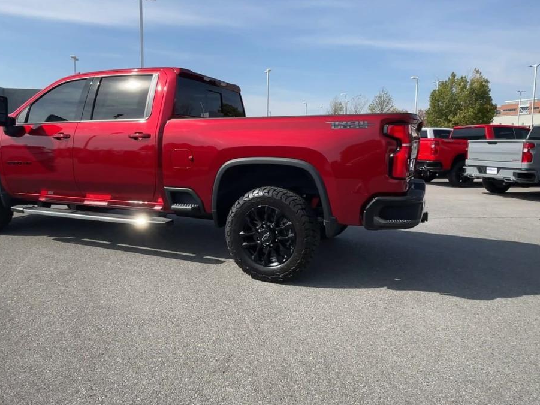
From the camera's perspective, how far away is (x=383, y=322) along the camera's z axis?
11.2 feet

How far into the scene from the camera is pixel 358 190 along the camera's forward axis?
3918 millimetres

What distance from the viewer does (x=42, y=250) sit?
519cm

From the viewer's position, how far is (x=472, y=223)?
7279 millimetres

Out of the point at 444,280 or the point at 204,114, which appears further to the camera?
the point at 204,114

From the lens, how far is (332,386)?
2555 millimetres

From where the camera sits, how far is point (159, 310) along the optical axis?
3.54 metres

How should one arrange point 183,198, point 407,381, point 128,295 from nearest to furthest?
point 407,381, point 128,295, point 183,198

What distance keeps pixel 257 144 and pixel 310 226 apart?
0.87 metres

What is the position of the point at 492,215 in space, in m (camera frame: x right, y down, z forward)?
(3.84, 0.22, 8.13)

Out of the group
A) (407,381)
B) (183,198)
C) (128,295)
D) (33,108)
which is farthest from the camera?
(33,108)

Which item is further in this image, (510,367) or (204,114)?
(204,114)

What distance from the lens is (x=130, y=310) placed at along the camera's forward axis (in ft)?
11.6

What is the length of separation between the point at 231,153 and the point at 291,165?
589 mm

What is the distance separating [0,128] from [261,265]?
3813mm

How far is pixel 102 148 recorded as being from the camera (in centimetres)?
485

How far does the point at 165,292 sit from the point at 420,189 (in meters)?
2.51

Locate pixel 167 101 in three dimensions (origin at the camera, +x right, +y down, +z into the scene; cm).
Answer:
(-105, -104, 471)

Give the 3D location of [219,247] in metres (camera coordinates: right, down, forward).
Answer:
(-0.60, 0.53, 5.51)

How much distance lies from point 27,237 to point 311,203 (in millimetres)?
3685

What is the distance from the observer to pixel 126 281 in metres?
4.19

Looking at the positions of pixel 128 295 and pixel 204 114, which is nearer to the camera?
pixel 128 295

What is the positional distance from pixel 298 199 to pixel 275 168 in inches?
18.4
